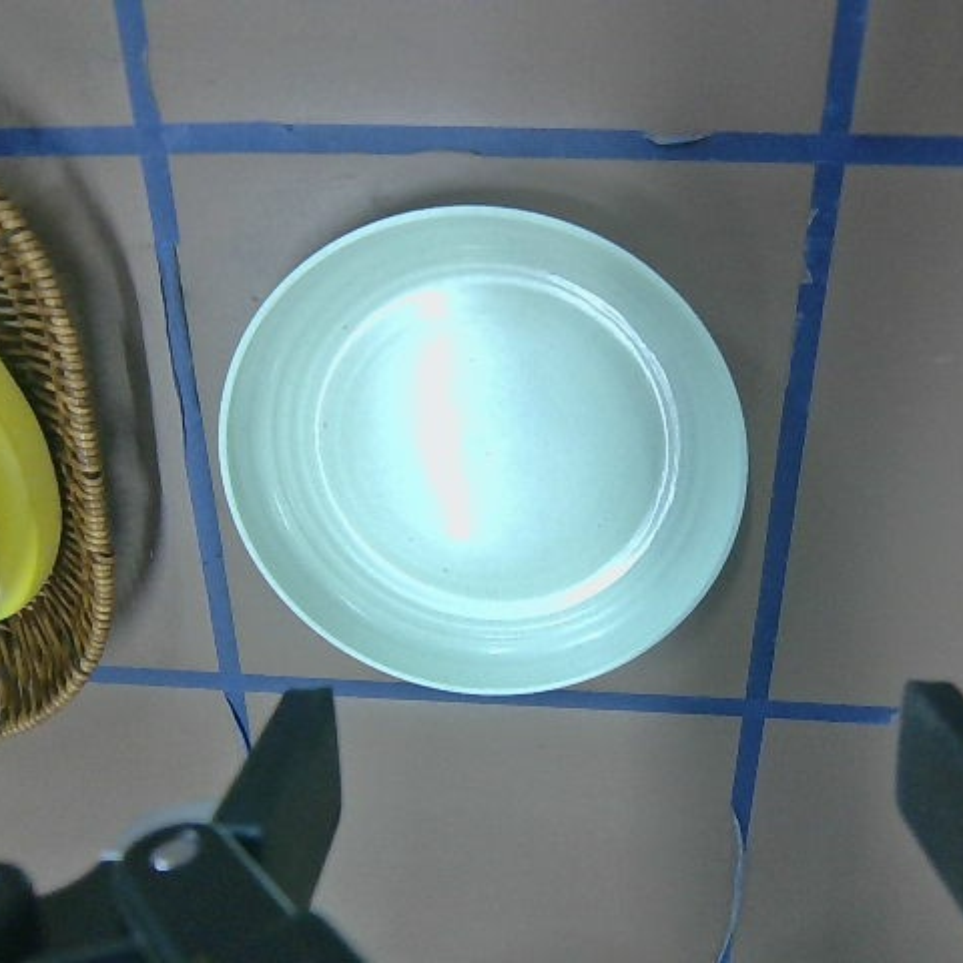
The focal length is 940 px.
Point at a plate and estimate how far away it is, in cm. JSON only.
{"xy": [482, 440], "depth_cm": 36.3}
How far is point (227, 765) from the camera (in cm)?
45.1
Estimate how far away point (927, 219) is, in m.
0.325
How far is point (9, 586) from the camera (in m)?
0.360
